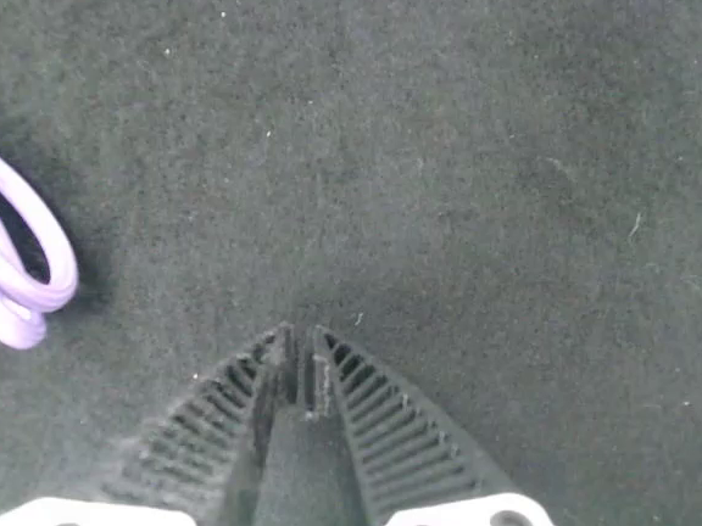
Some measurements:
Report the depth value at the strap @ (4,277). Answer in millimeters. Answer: 124 mm
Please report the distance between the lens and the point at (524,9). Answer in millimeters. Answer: 154 mm
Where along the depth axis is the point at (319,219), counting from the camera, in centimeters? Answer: 14.7 cm
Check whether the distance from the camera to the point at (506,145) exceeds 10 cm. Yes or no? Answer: yes
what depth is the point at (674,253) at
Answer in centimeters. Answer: 15.8 cm
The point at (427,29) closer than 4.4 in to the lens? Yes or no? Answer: no
